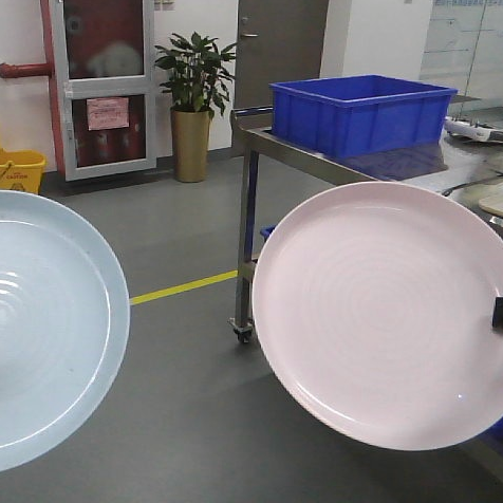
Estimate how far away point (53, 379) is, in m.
0.343
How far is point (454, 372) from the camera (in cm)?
35.0
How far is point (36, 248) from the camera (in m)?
0.375
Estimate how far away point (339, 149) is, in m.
1.511
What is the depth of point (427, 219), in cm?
39.1
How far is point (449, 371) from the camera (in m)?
0.350
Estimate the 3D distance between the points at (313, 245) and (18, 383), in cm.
23.0
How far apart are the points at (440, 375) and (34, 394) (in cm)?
27.0
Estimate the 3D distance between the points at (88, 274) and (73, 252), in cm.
2.1
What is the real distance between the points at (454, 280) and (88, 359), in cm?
26.5
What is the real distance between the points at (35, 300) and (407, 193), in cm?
28.2
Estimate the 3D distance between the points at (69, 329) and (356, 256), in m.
0.215
